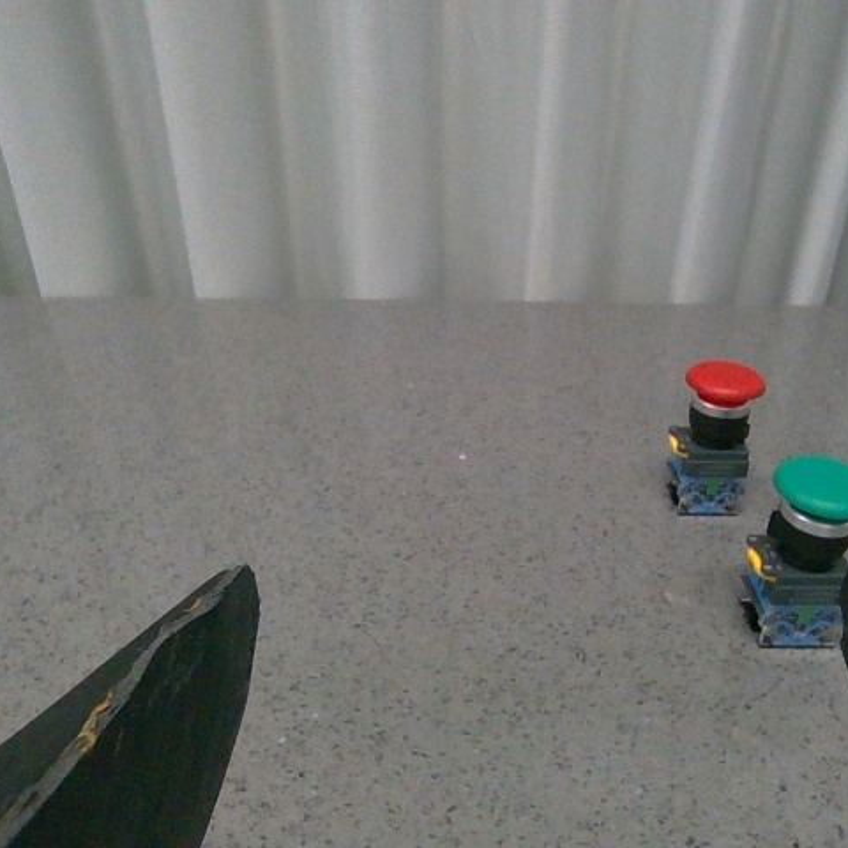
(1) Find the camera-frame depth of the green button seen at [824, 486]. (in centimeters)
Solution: 26.6
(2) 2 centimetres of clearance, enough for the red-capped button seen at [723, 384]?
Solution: no
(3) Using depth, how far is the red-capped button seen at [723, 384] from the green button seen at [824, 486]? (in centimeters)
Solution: 8.8
